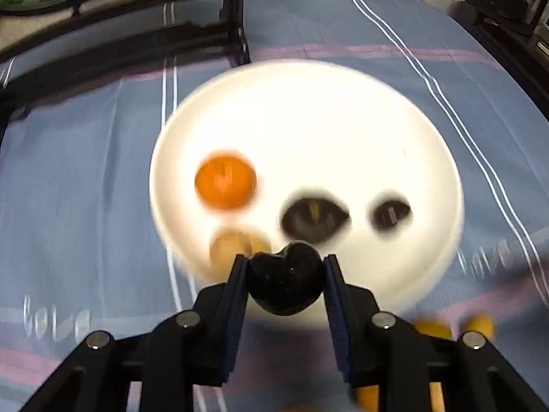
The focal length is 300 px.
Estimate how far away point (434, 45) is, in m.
0.387
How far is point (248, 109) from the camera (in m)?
0.284
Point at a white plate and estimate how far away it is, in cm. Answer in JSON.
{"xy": [310, 124], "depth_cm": 28.9}
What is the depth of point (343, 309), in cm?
8.5
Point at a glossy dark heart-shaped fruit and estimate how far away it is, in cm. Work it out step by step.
Location: (285, 280)
Endpoints: (278, 252), (296, 313)
Apparent size = sqrt((296 - 278)^2 + (313 - 252)^2) = 64 px
True size: about 2.5 cm
Distance from the camera = focal length * true size / apparent size = 300 * 2.5 / 64 = 11.7 cm
